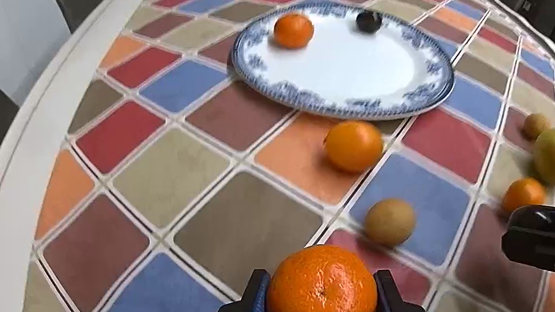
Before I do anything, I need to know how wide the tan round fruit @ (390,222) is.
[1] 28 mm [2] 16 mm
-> [1] 28 mm
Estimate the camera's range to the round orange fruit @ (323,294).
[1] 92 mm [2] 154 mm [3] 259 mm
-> [1] 92 mm
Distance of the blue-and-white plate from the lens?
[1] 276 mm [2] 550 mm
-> [1] 276 mm
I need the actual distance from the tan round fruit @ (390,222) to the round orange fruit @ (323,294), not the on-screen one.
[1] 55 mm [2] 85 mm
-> [2] 85 mm
